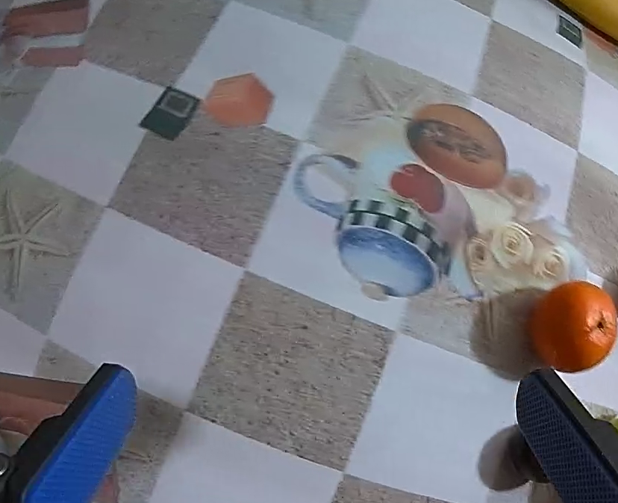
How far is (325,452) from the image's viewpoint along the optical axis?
6.66 inches

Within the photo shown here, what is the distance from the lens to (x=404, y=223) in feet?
0.635

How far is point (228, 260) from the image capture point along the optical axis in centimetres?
18.4

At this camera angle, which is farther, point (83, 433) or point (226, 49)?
point (226, 49)

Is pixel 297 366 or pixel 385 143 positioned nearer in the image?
pixel 297 366

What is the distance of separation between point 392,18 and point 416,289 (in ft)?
0.466

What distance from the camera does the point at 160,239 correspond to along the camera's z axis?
18.2 centimetres

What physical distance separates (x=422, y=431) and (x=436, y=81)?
6.43 inches

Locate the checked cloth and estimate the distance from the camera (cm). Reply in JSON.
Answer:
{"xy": [196, 276], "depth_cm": 18.1}

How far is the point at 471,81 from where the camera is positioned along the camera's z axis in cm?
21.3

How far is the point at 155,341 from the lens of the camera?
0.567 ft

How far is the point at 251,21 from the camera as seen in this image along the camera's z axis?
8.22 inches

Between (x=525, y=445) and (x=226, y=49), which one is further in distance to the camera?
(x=226, y=49)

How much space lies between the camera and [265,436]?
16.8 cm

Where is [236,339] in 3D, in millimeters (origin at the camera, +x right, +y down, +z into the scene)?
(-28, 35, 176)

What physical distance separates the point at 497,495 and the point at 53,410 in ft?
0.631

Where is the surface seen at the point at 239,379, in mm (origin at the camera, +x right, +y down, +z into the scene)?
(-27, 50, 173)

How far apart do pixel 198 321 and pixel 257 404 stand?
0.040m
